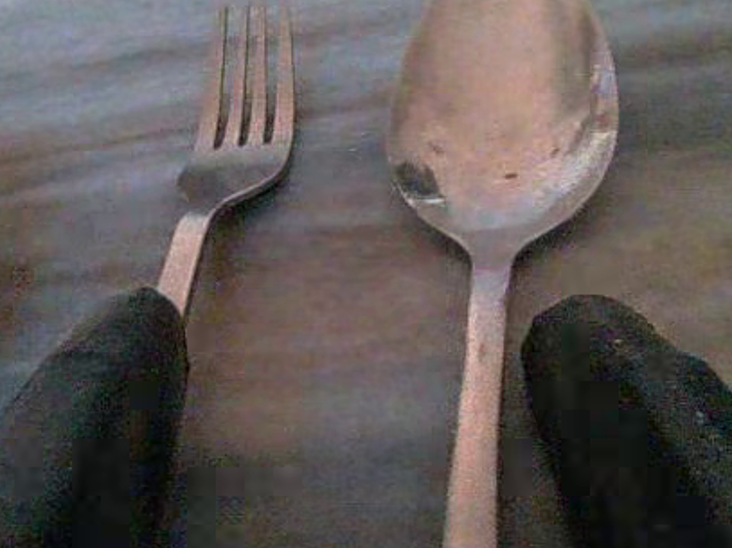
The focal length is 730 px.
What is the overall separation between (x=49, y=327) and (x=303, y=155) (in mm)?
58

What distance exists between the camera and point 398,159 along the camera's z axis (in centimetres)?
13.4

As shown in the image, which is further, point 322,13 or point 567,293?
point 322,13

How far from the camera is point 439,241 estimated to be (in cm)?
12.2

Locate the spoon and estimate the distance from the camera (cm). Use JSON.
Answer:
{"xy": [493, 151], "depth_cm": 13.0}

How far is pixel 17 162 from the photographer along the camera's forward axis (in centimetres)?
16.1

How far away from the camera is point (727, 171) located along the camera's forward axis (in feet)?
0.406

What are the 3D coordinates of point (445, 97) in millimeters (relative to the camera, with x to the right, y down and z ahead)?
(14, -32, 136)

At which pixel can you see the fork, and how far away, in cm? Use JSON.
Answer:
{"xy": [229, 132], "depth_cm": 15.1}

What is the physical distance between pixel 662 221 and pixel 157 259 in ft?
0.280

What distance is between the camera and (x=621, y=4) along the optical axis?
162 millimetres

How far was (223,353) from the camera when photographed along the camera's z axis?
113mm

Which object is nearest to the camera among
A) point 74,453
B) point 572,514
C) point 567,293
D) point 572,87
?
point 74,453

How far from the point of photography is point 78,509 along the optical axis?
0.208ft

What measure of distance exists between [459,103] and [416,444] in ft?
0.218

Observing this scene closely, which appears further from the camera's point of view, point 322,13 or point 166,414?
point 322,13

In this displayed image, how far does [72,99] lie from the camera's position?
177 millimetres

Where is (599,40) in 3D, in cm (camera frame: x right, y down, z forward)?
(4.1, -4.1, 13.4)

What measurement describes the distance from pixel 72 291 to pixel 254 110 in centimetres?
5.4
